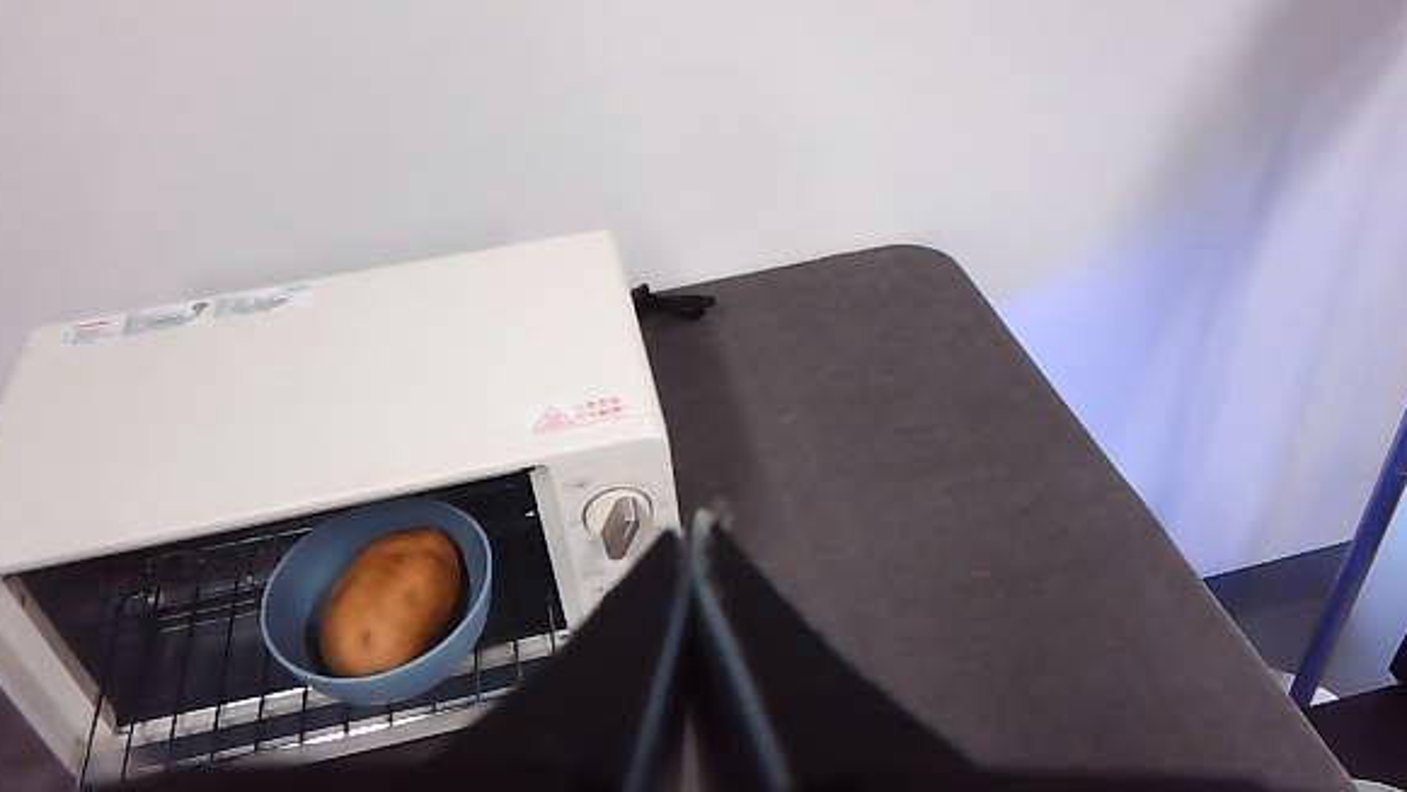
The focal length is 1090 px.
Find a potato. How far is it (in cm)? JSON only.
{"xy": [393, 601], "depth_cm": 56.7}
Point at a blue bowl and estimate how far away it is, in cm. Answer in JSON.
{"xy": [311, 565], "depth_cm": 59.4}
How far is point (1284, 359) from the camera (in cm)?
131.1
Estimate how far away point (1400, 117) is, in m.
1.102
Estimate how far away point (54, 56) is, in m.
0.760
